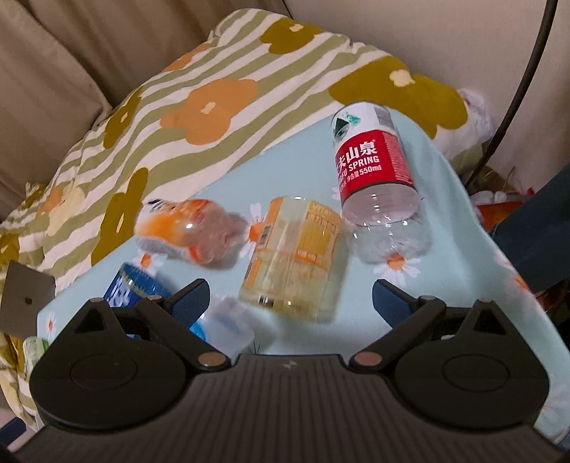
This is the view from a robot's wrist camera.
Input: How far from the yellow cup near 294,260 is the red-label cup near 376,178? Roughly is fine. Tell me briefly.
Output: Just about 3 in.
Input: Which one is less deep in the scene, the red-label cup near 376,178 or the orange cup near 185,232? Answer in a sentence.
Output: The red-label cup is closest.
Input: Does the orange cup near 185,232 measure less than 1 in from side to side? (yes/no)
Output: No
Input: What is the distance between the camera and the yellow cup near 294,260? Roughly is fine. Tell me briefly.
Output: 7 in, roughly.
